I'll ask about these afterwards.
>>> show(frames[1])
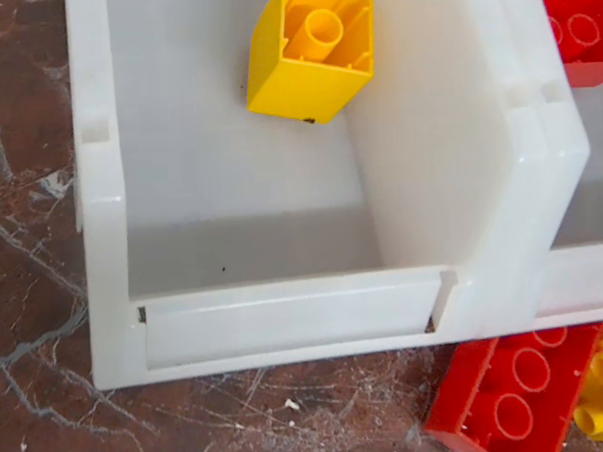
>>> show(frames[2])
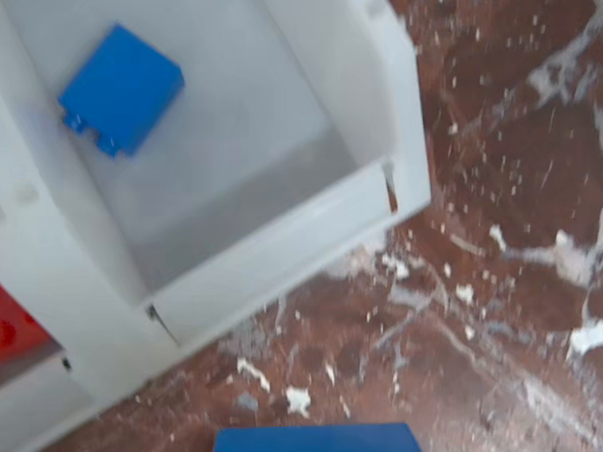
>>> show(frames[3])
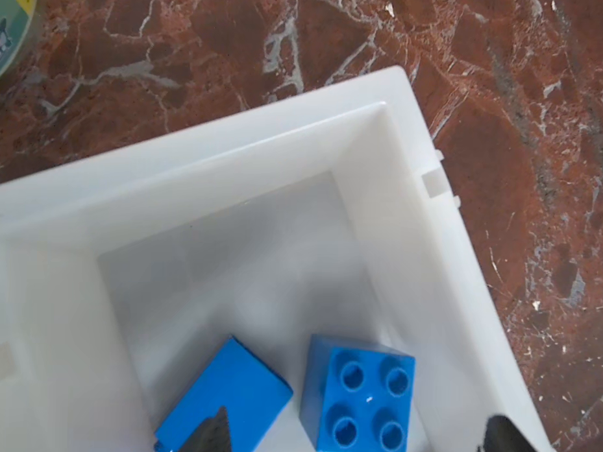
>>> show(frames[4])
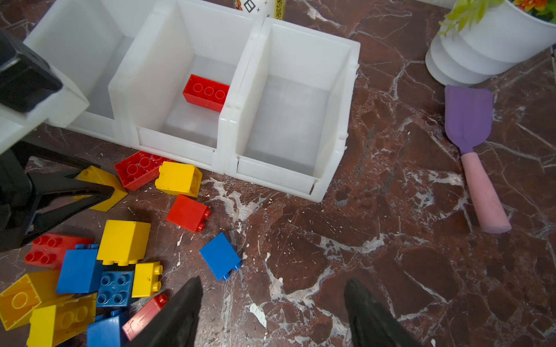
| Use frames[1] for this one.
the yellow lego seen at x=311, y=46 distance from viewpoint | 204 mm |
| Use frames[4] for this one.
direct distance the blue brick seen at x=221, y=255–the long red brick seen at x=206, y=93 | 203 mm |
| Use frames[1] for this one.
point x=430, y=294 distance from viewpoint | 198 mm |
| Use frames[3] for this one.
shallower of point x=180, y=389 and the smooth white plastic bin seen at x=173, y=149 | The smooth white plastic bin seen at x=173, y=149 |
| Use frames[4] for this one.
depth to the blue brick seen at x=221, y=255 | 223 mm |
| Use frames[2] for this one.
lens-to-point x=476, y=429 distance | 223 mm |
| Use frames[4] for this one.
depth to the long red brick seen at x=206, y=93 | 273 mm |
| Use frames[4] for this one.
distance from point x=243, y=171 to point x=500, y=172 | 377 mm |
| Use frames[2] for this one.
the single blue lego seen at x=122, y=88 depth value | 211 mm |
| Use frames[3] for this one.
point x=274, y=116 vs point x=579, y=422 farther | Point x=579, y=422 |
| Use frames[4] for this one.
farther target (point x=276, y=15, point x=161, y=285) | Point x=276, y=15 |
